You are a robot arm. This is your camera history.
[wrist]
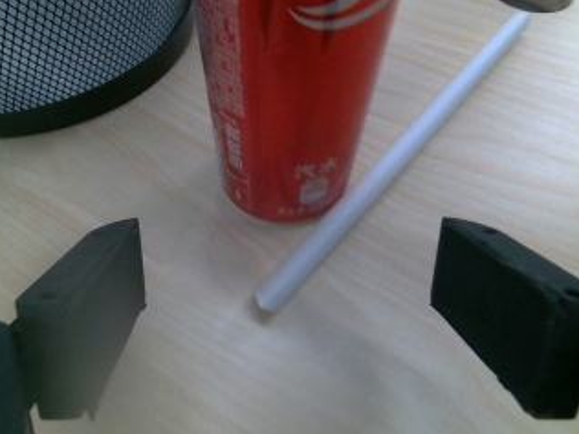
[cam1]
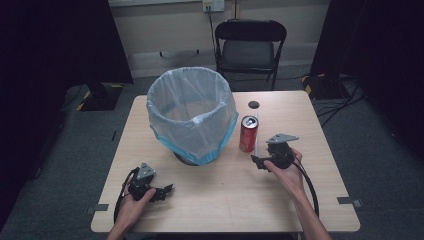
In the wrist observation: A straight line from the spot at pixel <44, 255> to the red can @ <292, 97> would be 0.122 m long.
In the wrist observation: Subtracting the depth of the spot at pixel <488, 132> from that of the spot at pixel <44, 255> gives -0.049 m.
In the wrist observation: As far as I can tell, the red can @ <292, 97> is 0.116 m from the camera.
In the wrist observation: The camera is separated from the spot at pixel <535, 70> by 0.234 m.
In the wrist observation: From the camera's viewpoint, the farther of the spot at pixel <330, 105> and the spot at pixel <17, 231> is the spot at pixel <17, 231>.
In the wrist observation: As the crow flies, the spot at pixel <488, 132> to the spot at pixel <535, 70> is 0.062 m.
